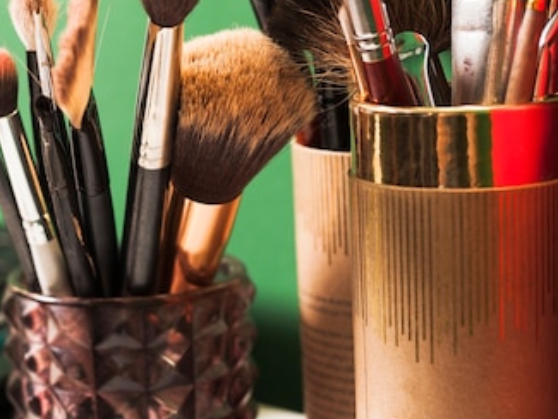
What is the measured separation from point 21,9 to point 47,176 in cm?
6

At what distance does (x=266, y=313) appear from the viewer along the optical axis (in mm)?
714

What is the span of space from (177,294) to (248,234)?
154 millimetres

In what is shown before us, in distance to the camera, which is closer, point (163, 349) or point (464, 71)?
point (464, 71)

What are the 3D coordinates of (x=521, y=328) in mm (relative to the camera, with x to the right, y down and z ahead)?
(75, 37, 456)

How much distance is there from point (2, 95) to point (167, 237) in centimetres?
9

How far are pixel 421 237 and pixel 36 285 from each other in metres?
0.18

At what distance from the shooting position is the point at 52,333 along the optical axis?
0.55 metres

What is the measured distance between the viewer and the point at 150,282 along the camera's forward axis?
1.81ft

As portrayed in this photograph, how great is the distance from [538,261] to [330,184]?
12 cm

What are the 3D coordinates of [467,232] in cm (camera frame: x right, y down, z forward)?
(6, 1, 44)

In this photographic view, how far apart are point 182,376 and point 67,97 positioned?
123 mm

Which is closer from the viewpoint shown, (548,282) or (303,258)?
(548,282)

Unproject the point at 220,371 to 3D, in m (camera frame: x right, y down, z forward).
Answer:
(-0.02, 0.06, 0.57)

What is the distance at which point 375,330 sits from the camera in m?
0.47

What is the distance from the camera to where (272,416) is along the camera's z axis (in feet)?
2.25

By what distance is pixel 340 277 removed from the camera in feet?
1.84

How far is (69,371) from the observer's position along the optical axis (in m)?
0.55

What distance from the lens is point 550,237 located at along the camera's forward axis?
455 mm

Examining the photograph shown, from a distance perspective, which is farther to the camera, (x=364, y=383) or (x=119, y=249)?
(x=119, y=249)

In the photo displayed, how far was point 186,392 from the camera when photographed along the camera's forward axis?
0.56 meters
